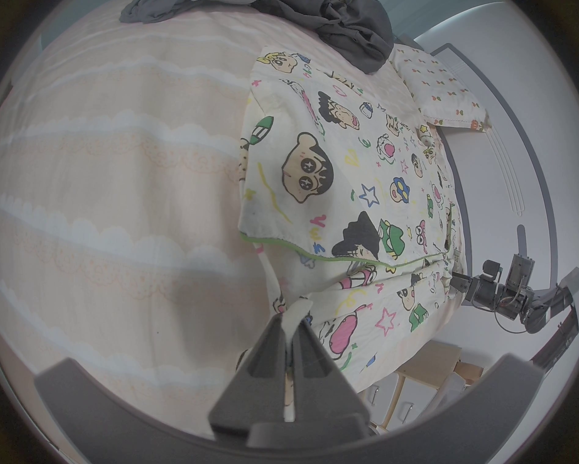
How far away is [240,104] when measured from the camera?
10.4cm

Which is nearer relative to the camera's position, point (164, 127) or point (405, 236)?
point (164, 127)

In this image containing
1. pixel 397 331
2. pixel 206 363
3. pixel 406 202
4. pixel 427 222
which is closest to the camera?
pixel 206 363

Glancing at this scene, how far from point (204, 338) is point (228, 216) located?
0.075m

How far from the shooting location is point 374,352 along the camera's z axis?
0.115m

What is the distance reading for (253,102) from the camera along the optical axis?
0.360 feet

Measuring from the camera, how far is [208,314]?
0.079 meters

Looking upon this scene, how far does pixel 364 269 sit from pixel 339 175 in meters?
0.079

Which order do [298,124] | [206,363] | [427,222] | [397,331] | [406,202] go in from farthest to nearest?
[427,222], [406,202], [397,331], [298,124], [206,363]

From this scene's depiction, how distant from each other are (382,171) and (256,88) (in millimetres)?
162

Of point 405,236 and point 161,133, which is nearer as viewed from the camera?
point 161,133

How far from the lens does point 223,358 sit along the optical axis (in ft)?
0.249

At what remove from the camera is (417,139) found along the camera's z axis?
256mm

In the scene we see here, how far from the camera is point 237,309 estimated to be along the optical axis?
0.086 meters

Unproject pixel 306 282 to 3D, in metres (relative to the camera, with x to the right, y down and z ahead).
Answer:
(0.012, 0.036, 0.108)

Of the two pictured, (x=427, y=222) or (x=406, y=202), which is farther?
(x=427, y=222)

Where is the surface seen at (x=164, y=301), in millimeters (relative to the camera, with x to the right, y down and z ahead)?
(-69, 38, 69)

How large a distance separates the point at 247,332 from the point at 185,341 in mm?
38

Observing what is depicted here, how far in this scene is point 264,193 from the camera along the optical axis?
3.71 inches

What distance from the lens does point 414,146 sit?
9.46 inches

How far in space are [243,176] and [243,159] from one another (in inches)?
0.56

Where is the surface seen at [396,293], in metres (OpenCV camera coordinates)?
(0.104, 0.059, 0.130)

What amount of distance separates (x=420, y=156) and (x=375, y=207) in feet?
0.781
